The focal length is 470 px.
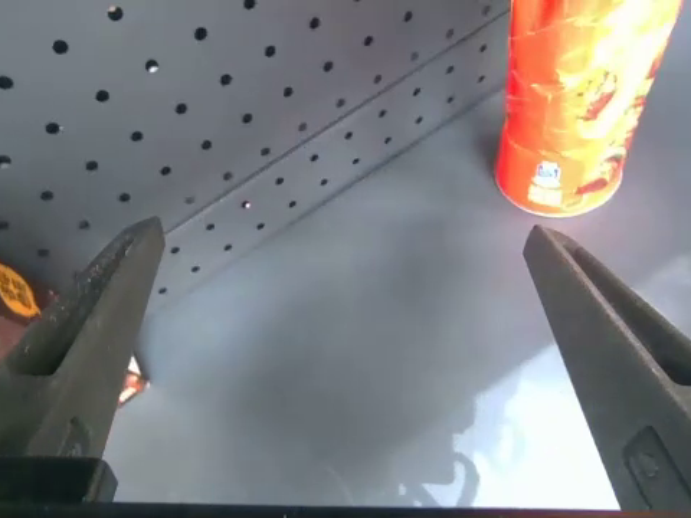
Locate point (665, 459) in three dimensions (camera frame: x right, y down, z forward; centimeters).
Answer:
(5.1, 3.2, 7.9)

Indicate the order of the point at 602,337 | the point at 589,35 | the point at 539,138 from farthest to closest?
the point at 539,138
the point at 589,35
the point at 602,337

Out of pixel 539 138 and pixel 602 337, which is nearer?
pixel 602 337

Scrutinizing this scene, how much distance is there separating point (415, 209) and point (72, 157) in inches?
7.65

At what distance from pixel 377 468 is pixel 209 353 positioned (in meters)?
0.117

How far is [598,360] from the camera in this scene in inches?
3.84

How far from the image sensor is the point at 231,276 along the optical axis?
0.301 meters

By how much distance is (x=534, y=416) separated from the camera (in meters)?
0.231

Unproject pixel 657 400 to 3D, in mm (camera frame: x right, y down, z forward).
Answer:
(51, 23, 81)

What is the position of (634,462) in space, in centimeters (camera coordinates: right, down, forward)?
(5.1, 3.6, 8.7)

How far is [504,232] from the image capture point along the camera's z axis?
283 mm

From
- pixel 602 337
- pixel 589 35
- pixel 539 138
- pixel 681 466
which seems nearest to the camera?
pixel 681 466

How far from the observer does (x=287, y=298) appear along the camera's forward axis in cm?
28.6

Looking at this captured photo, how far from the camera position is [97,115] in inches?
7.63

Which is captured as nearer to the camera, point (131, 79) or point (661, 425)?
point (661, 425)

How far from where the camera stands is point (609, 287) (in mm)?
102

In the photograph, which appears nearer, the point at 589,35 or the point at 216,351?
the point at 589,35

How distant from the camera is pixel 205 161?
0.242 meters

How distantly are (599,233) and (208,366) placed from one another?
9.23 inches

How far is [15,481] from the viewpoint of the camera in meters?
0.058

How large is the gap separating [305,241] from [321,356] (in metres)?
0.078

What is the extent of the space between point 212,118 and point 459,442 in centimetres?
19.8

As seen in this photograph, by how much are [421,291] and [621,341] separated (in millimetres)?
184
